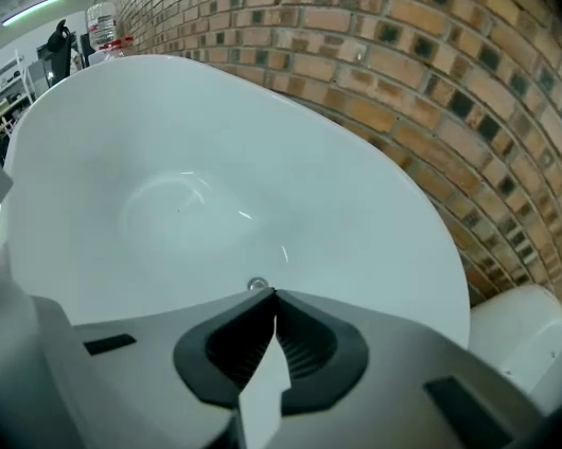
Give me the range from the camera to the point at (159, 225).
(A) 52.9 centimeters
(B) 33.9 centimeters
A
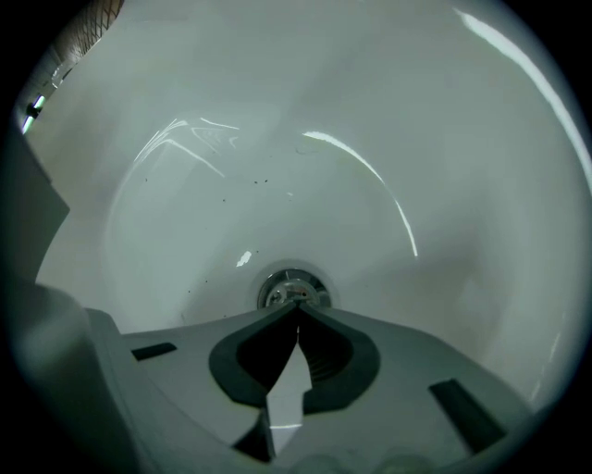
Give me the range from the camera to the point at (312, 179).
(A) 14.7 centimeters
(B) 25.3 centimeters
A
